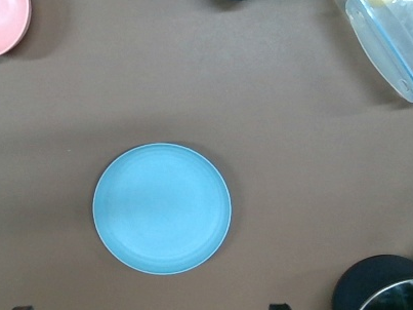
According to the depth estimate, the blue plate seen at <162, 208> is 23.2 in from the camera.
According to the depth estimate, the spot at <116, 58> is 21.6 in from the camera.
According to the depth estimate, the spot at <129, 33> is 21.4 in from the camera.
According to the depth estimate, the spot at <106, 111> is 22.1 in from the camera.
